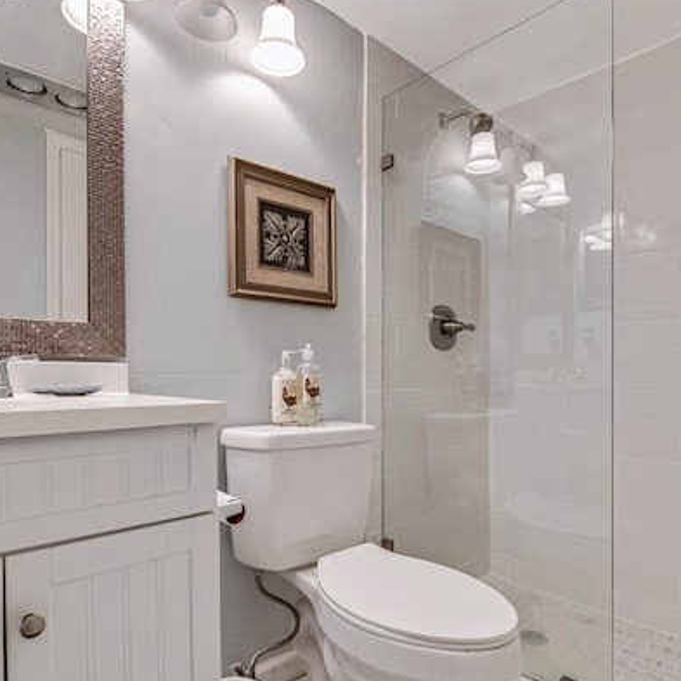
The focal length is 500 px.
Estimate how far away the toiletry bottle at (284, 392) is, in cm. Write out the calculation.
Opposite edges: (285, 349), (283, 424)
Physical span ≈ 20.7 cm
Apparent span = √((285 − 283)² + (424 − 349)²) = 75 px
Depth = focal length × physical span / apparent span = 500 × 20.7 / 75 = 138.0 cm
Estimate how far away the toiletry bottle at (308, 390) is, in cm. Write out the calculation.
Opposite edges: (309, 344), (308, 426)
Physical span ≈ 22.9 cm
Apparent span = √((309 − 308)² + (426 − 344)²) = 82 px
Depth = focal length × physical span / apparent span = 500 × 22.9 / 82 = 139.6 cm
